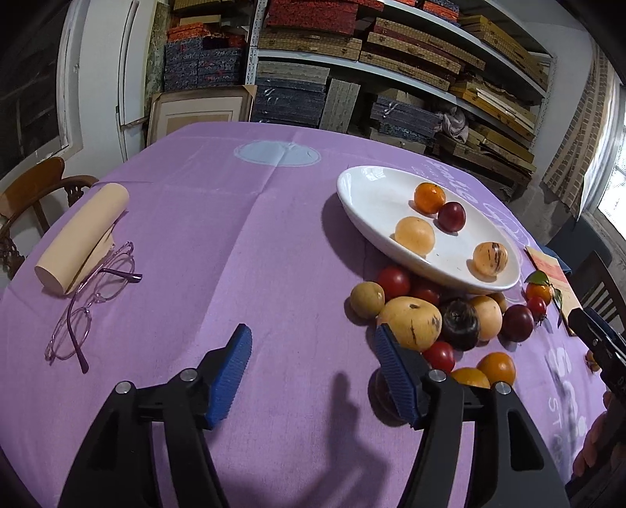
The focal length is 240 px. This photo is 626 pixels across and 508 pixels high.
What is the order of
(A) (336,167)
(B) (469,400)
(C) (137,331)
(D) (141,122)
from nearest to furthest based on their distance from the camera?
1. (B) (469,400)
2. (C) (137,331)
3. (A) (336,167)
4. (D) (141,122)

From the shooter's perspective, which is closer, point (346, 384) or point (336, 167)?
point (346, 384)

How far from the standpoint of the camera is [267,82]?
1.030 meters

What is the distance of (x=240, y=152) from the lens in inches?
15.65

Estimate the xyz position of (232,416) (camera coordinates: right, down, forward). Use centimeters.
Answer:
(-4.9, 8.8, 11.6)

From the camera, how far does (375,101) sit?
108.1cm

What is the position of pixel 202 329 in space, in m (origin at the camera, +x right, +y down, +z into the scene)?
(-0.079, 0.044, 0.153)

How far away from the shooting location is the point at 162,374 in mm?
122

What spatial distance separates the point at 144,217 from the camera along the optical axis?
0.227 metres

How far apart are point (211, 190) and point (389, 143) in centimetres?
125.5

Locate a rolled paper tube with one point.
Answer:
[84,238]

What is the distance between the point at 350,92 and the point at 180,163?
3.842ft

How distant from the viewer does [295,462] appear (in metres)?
0.102

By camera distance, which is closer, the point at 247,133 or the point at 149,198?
the point at 149,198

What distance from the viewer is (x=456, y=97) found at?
972 mm

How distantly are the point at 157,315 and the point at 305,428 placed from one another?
0.133 metres

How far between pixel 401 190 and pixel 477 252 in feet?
0.555

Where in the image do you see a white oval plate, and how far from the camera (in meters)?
(364, 195), 0.302 meters

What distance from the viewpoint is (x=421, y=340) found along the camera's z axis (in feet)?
0.456
